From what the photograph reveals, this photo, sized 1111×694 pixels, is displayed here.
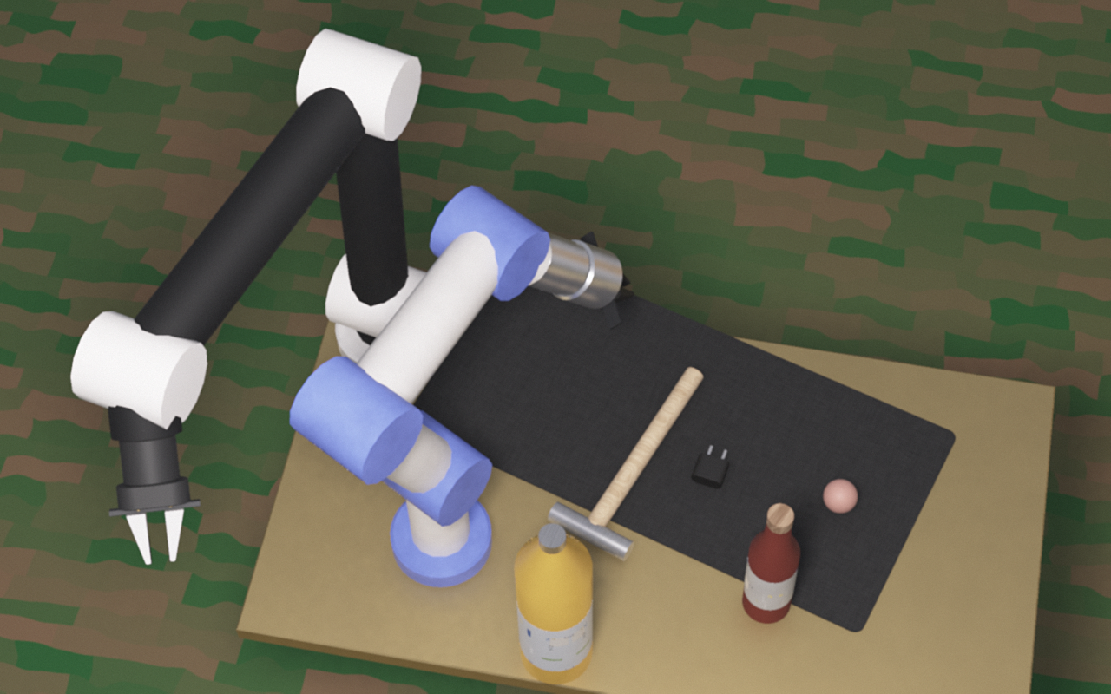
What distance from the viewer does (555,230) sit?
3.859m

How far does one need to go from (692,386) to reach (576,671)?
423 millimetres

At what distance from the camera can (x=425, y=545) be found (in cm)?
258.9

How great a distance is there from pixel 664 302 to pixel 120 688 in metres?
1.154

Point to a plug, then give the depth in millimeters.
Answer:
(710, 469), 2680 millimeters

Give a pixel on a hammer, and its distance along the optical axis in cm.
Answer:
(627, 476), 267.1 cm

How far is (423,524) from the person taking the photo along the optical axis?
254.0 cm

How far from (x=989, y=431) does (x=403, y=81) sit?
0.910 m

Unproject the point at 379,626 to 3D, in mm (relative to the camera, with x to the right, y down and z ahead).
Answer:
(-216, 344, 2597)

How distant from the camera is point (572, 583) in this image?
2.350m

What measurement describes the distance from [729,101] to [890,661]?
1.677 meters

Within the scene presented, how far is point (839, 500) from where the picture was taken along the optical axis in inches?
103.78

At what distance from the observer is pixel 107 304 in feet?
12.425

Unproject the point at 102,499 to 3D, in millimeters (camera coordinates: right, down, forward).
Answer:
(-766, 258, 3580)

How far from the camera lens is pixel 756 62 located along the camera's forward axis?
4059 millimetres

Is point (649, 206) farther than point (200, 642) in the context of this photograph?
Yes

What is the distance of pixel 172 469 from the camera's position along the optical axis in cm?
227.3

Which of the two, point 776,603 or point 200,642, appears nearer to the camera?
point 776,603

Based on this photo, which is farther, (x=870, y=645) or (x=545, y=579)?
(x=870, y=645)
